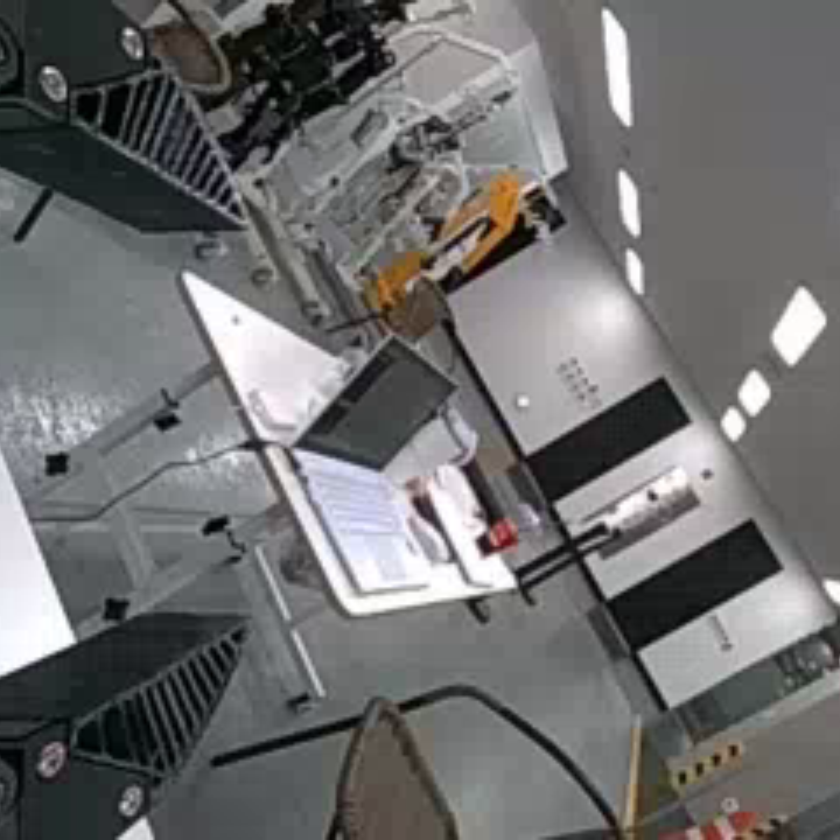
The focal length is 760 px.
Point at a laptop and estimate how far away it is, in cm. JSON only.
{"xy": [397, 390], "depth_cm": 128.0}
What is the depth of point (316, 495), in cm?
111.6
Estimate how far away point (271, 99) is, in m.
3.174
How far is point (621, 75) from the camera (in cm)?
564.5
